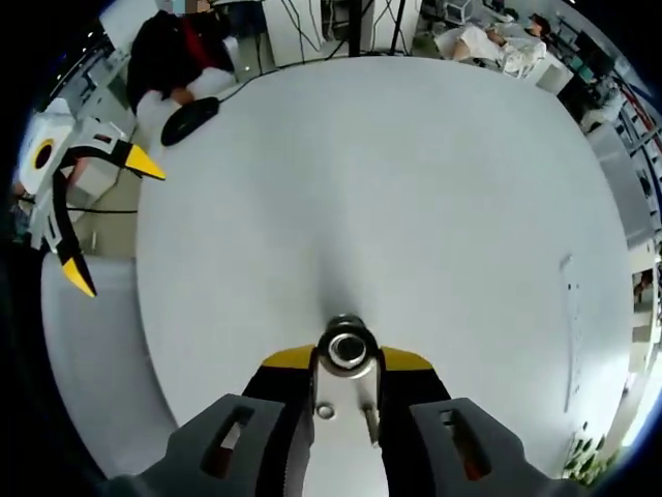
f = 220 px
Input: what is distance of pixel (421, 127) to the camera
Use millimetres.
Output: Roughly 237 mm.
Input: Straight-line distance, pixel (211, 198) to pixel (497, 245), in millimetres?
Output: Roughly 331 mm.
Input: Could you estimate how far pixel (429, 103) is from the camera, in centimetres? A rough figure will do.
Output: Roughly 25 cm.
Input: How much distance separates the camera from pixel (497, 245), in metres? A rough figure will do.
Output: Roughly 0.20 m.
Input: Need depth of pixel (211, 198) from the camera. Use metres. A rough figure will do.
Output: Roughly 0.22 m.
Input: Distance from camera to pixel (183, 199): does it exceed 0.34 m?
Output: No.
